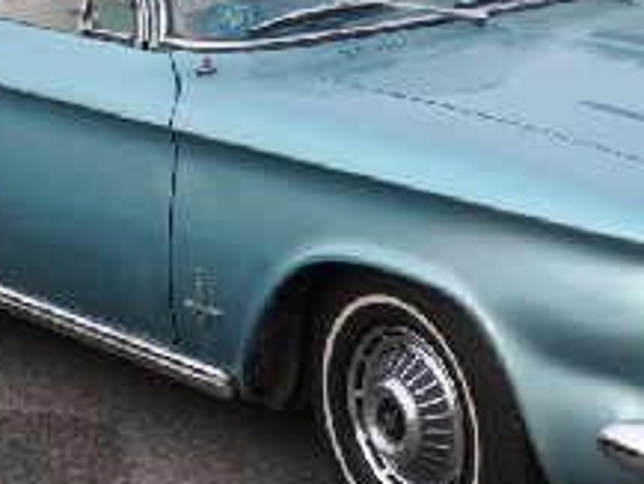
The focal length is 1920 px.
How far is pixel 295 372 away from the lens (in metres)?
4.25

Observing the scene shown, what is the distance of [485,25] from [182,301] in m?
1.02

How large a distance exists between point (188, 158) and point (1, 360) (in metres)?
1.37

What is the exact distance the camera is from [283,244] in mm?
4034

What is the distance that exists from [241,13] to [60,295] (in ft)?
2.66

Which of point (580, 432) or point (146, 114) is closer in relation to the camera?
point (580, 432)

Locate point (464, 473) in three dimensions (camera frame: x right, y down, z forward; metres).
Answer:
(0.29, 0.46, 3.86)

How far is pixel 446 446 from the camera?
388 centimetres

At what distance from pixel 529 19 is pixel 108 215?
1154 mm

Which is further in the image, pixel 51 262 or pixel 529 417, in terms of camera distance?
pixel 51 262

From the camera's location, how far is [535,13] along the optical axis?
4775 mm

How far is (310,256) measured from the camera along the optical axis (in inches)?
156

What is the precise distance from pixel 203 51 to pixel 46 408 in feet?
3.75

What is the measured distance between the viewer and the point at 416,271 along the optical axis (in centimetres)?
376

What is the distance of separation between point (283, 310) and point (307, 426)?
0.76 m

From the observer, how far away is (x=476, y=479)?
3.81 m

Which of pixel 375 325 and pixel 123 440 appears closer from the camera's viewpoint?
pixel 375 325

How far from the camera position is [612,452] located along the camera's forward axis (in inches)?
137

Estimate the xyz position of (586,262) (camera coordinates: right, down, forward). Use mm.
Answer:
(482, 38, 3503)

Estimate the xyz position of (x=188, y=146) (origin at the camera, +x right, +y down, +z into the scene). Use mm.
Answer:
(-293, -208, 4223)

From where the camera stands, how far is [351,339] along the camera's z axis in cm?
404
